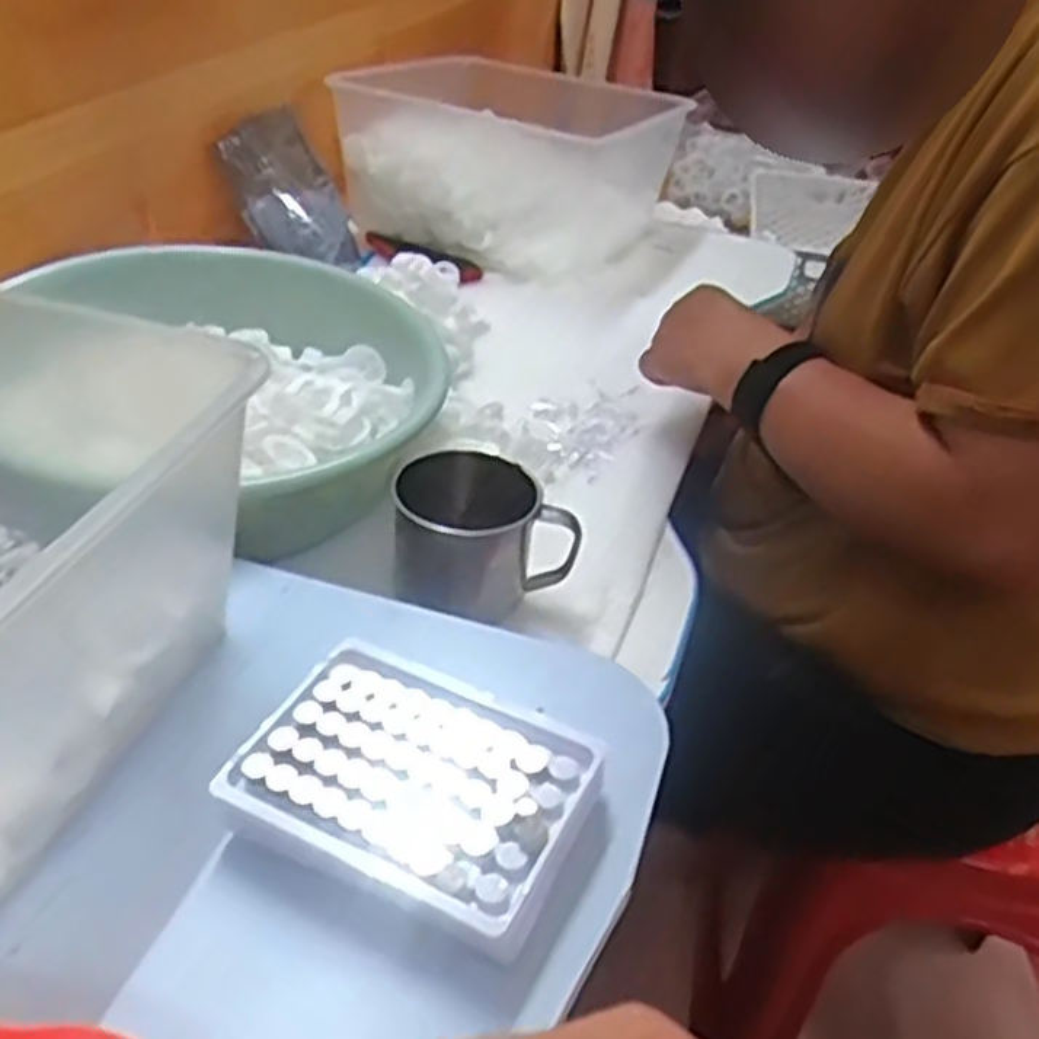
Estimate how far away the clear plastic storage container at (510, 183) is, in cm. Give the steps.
Opposite edges: (326, 83), (675, 152)
Actual size ~ 36.4 cm
Size in pixels = sqrt((675 - 326)**2 + (152 - 83)**2) = 356 px
Focal length ~ 1040 px
Depth = focal length * actual size / size in pixels = 1040 * 36.4 / 356 = 106.3 cm
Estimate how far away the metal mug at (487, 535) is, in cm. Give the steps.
Opposite edges: (394, 535), (582, 535)
Actual size ~ 10.9 cm
Size in pixels = 582 - 394 = 188 px
Depth = focal length * actual size / size in pixels = 1040 * 10.9 / 188 = 60.3 cm
